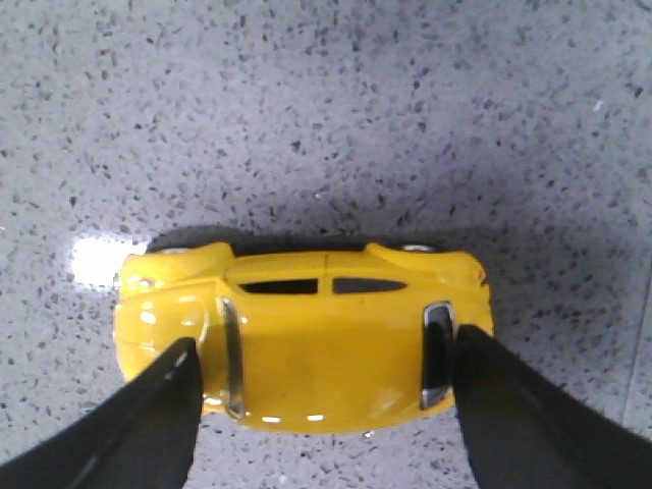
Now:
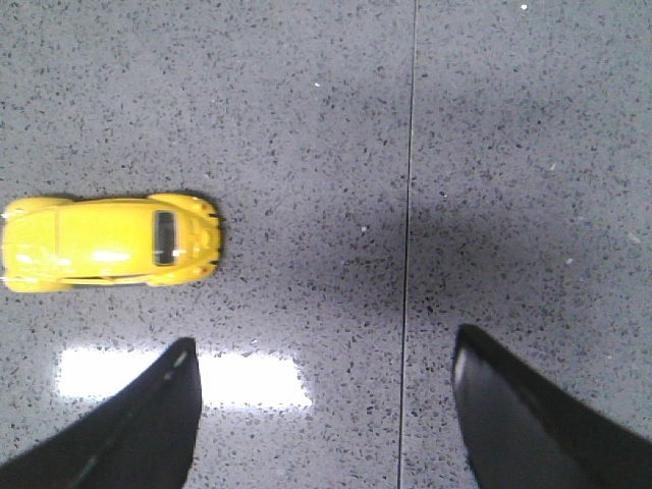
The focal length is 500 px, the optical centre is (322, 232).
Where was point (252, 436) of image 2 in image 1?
out of view
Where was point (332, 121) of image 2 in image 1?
[540, 47]
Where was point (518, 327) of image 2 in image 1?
out of view
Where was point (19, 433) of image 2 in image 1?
out of view
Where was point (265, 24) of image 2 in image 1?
out of view
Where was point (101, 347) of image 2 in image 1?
hidden
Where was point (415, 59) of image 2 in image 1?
out of view
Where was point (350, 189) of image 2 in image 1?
[560, 184]
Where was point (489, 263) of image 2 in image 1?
out of view
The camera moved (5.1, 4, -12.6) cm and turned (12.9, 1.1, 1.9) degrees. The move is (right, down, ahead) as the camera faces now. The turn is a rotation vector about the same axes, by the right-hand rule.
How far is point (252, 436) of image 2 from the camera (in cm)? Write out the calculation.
In image 1: out of view, so can't triangulate
Estimated depth ≈ 26.4 cm
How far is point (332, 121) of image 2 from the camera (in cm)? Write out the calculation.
In image 1: (540, 47)
Lens distortion: small
With the camera's turn undone = (540, 47) rotated by (-12.9, -1.1, -1.9) degrees = (513, 162)
Disparity in x = 513 − 332 = 181 px
Pixels from centre = 513 − 322 = 191 px
Depth = (focal length × move right − pixels from centre × move ahead) ÷ disparity = (500 × 5.1 − 191 × (-12.6)) ÷ 181 = (2550 − (-2406.6)) ÷ 181 = 4956.6 ÷ 181 = 27.4 cm
